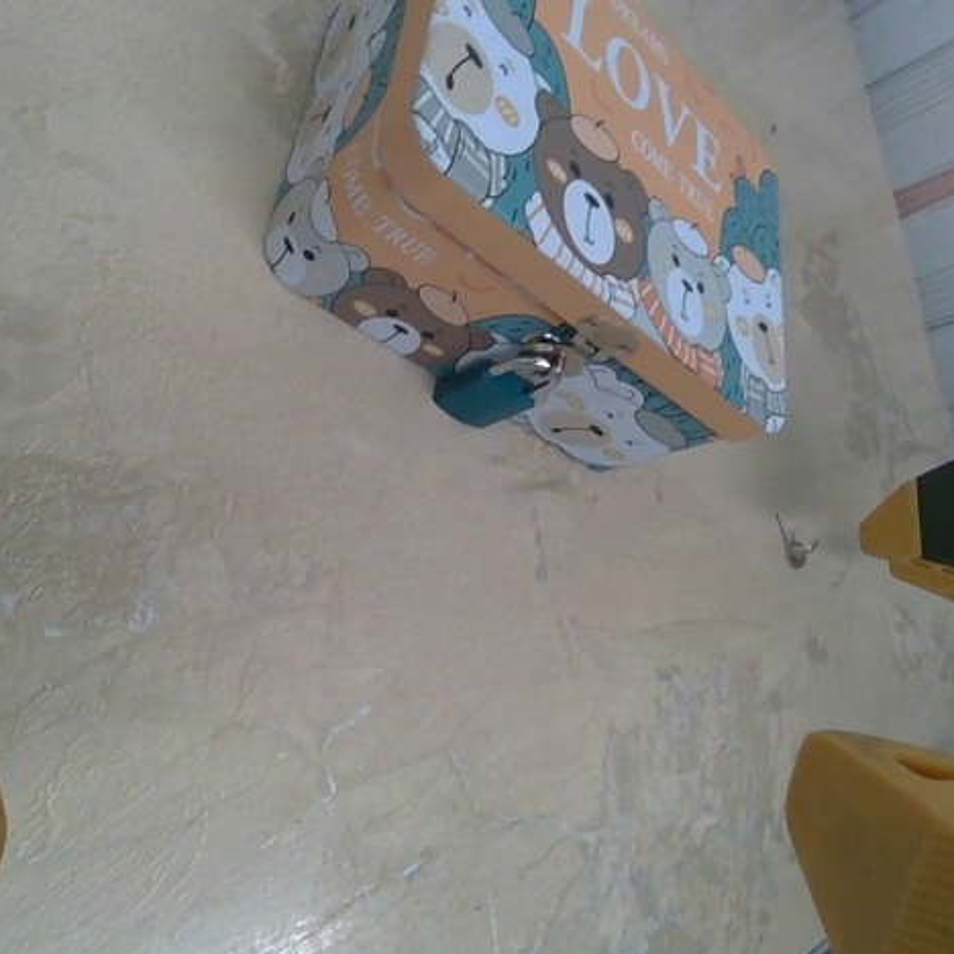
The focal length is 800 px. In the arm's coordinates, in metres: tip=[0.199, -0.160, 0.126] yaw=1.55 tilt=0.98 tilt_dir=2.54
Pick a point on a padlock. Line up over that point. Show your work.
Padlock: at (494, 378)
Where the gripper would land: (68, 756)
Error right in the image: about 0.112 m
Error up in the image: about 0.115 m
Image right, in the arm's axes = (cos(yaw), sin(yaw)) = (cos(1.55), sin(1.55)) = (0.021, 1.000)
Image up, in the arm's axes = (-sin(yaw), cos(yaw)) = (-1.000, 0.021)
Move = error right * image right + error up * image up = 0.112 * (0.021, 1.000) + 0.115 * (-1.000, 0.021) = (-0.113, 0.114) m
New position = tip + move = (0.199, -0.160) + (-0.113, 0.114) = (0.086, -0.046) m
Distance to move = sqrt((-0.113)^2 + 0.114^2) = 0.161 m
Lined up already (within 0.02 m)? 0.161 >= 0.02, so no
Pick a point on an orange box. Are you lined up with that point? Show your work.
Orange box: at (592, 184)
Where the gripper would land: (68, 756)
Error right in the image: about 0.102 m
Error up in the image: about 0.155 m
Image right, in the arm's axes = (cos(yaw), sin(yaw)) = (cos(1.55), sin(1.55)) = (0.021, 1.000)
Image up, in the arm's axes = (-sin(yaw), cos(yaw)) = (-1.000, 0.021)
Move = error right * image right + error up * image up = 0.102 * (0.021, 1.000) + 0.155 * (-1.000, 0.021) = (-0.153, 0.105) m
New position = tip + move = (0.199, -0.160) + (-0.153, 0.105) = (0.046, -0.055) m
Distance to move = sqrt((-0.153)^2 + 0.105^2) = 0.186 m
Lined up (within 0.02 m)? 0.186 >= 0.02, so no
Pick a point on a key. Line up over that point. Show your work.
Key: at (793, 541)
Where the gripper would land: (68, 756)
Error right in the image: about 0.362 m
Error up in the image: about 0.105 m
Image right, in the arm's axes = (cos(yaw), sin(yaw)) = (cos(1.55), sin(1.55)) = (0.021, 1.000)
Image up, in the arm's axes = (-sin(yaw), cos(yaw)) = (-1.000, 0.021)
Move = error right * image right + error up * image up = 0.362 * (0.021, 1.000) + 0.105 * (-1.000, 0.021) = (-0.097, 0.364) m
New position = tip + move = (0.199, -0.160) + (-0.097, 0.364) = (0.102, 0.204) m
Distance to move = sqrt((-0.097)^2 + 0.364^2) = 0.377 m
Lined up already (within 0.02 m)? 0.377 >= 0.02, so no
